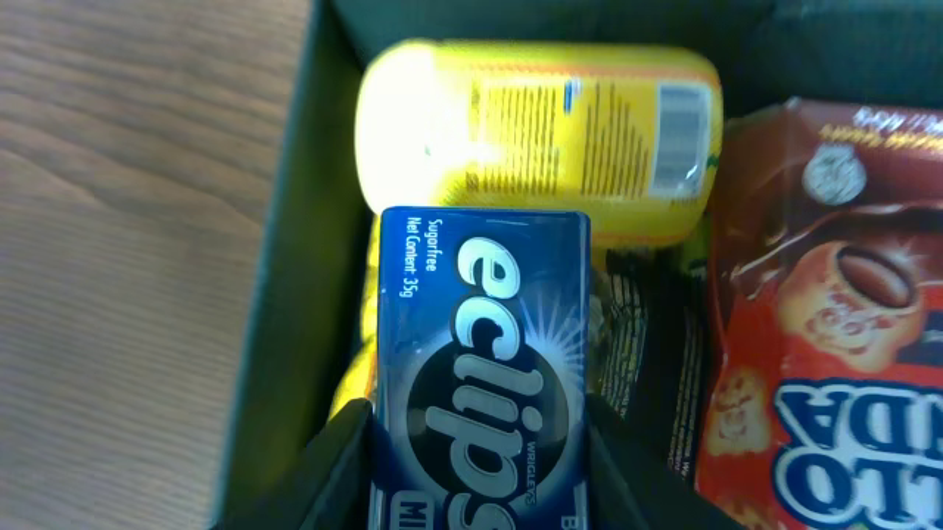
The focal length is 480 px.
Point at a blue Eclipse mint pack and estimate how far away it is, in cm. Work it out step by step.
Location: (479, 470)
Edge pixels: (379, 368), (584, 368)
Span in the image = 584 - 379 = 205 px
Physical span: about 3.3 cm
Distance from the camera = focal length * physical span / span in the image = 480 * 3.3 / 205 = 7.7 cm
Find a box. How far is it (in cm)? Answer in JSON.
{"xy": [814, 49], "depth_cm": 12.4}
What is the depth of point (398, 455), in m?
0.075
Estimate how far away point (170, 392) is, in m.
0.192
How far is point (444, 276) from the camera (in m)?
0.079
